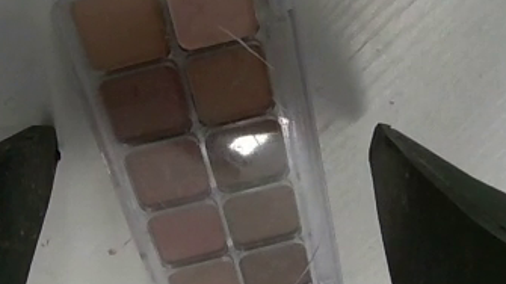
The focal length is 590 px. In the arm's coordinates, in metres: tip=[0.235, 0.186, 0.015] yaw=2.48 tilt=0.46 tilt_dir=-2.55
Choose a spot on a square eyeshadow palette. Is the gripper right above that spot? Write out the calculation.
Square eyeshadow palette: at (180, 43)
Spot straight below the gripper: (211, 139)
Offset right in the picture ≈ -0.007 m
Offset up in the picture ≈ 0.026 m
Picture right, in the arm's axes = (cos(yaw), sin(yaw)) = (cos(2.48), sin(2.48)) = (-0.789, 0.614)
Picture up, in the arm's axes = (-sin(yaw), cos(yaw)) = (-0.614, -0.789)
Move = offset right × picture right + offset up × picture up = -0.007 × (-0.789, 0.614) + 0.026 × (-0.614, -0.789) = (-0.010, -0.025) m
Target = tip + move = (0.235, 0.186) + (-0.010, -0.025) = (0.225, 0.161) m
Distance to move = √((-0.010)² + (-0.025)²) = 0.027 m
Lined up (within 0.02 m)? 0.027 ≥ 0.02, so no
